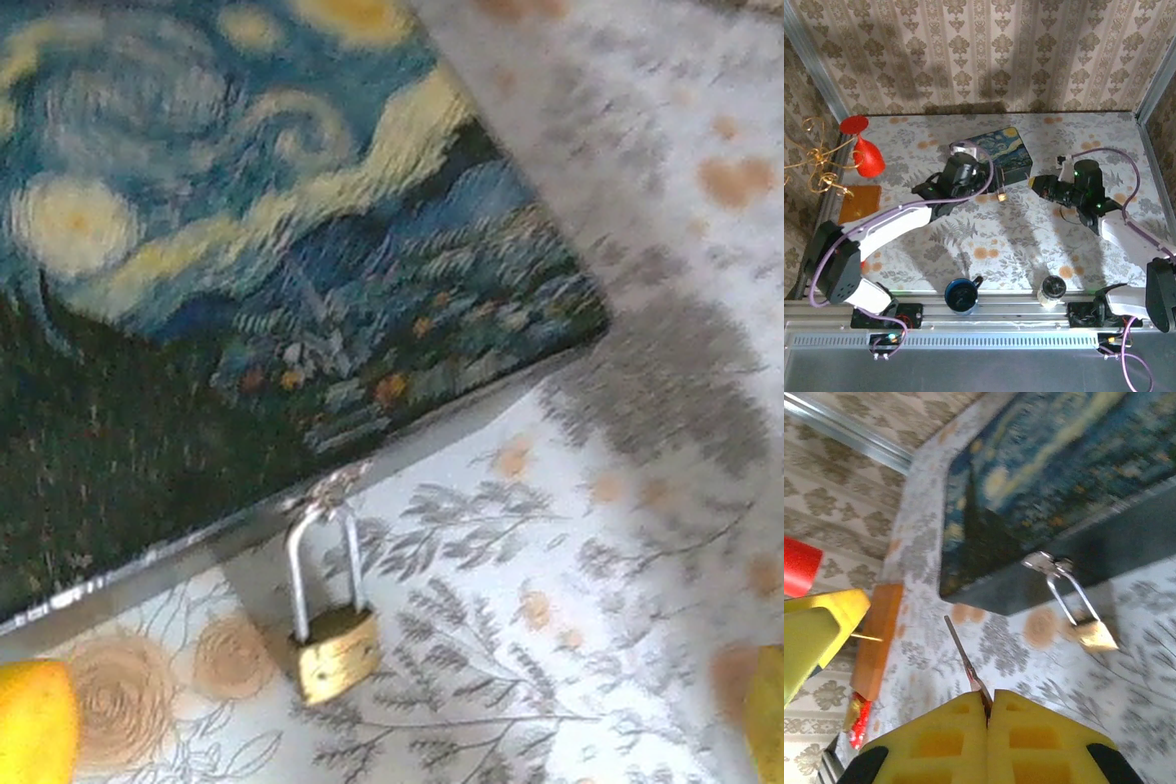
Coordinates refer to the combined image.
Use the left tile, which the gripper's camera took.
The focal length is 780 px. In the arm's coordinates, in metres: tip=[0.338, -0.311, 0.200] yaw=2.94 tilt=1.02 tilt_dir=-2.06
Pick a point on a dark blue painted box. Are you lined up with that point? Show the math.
Dark blue painted box: pixel (109, 265)
Going straight down, the gripper lands at: (167, 781)
Gap right in the image ~ -0.045 m
Gap up in the image ~ 0.118 m
Image right, in the arm's axes = (cos(yaw), sin(yaw)) = (cos(2.94), sin(2.94)) = (-0.980, 0.200)
Image up, in the arm's axes = (-sin(yaw), cos(yaw)) = (-0.200, -0.980)
Move = gap right * image right + gap up * image up = -0.045 * (-0.980, 0.200) + 0.118 * (-0.200, -0.980) = (0.021, -0.125) m
Target = tip + move = (0.338, -0.311) + (0.021, -0.125) = (0.359, -0.436) m
Length of the move = sqrt(0.021**2 + (-0.125)**2) = 0.127 m
Lined up (within 0.02 m)? 0.127 >= 0.02, so no
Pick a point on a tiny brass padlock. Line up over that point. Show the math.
Tiny brass padlock: pixel (325, 642)
Going straight down, the gripper lands at: (167, 781)
Gap right in the image ~ 0.040 m
Gap up in the image ~ 0.040 m
Image right, in the arm's axes = (cos(yaw), sin(yaw)) = (cos(2.94), sin(2.94)) = (-0.980, 0.200)
Image up, in the arm's axes = (-sin(yaw), cos(yaw)) = (-0.200, -0.980)
Move = gap right * image right + gap up * image up = 0.040 * (-0.980, 0.200) + 0.040 * (-0.200, -0.980) = (-0.047, -0.031) m
Target = tip + move = (0.338, -0.311) + (-0.047, -0.031) = (0.291, -0.342) m
Length of the move = sqrt((-0.047)**2 + (-0.031)**2) = 0.056 m
Lined up before the move (within 0.02 m)? 0.056 >= 0.02, so no
